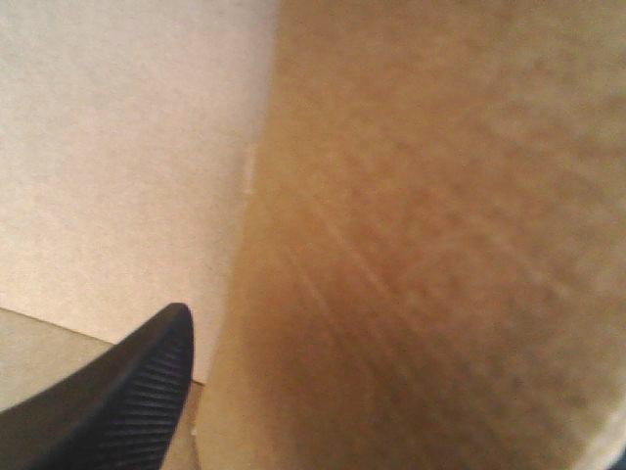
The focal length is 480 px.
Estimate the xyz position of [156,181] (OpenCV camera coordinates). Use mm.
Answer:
(-60, -12, 186)

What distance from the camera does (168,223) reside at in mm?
189

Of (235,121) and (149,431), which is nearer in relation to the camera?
(149,431)

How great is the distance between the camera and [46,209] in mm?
195

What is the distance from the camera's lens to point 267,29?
167 millimetres

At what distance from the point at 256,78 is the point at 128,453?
0.124 m

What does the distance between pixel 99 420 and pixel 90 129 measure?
139 mm

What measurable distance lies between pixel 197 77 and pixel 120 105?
3.2 cm

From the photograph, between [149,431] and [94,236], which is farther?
[94,236]

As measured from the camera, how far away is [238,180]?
7.09 inches

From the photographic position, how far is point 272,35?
6.58 inches

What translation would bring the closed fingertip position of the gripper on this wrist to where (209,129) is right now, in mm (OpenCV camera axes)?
(-39, -62, 55)

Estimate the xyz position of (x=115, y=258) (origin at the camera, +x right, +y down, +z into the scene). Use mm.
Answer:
(-79, 19, 196)

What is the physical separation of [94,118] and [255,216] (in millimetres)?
73

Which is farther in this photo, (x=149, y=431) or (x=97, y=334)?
(x=97, y=334)

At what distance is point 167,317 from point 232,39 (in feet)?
0.340

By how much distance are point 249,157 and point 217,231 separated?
0.032m

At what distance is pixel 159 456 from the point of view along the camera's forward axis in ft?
0.334

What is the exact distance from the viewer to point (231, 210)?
0.601 ft

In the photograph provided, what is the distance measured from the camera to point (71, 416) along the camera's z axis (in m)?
0.071

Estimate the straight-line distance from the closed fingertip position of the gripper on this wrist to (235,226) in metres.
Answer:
0.074

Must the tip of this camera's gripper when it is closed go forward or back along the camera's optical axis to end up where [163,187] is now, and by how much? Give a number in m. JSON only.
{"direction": "forward", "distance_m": 0.063}

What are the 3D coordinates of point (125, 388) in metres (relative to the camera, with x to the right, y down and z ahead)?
(-0.031, 0.030, 0.083)

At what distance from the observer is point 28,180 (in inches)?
7.62
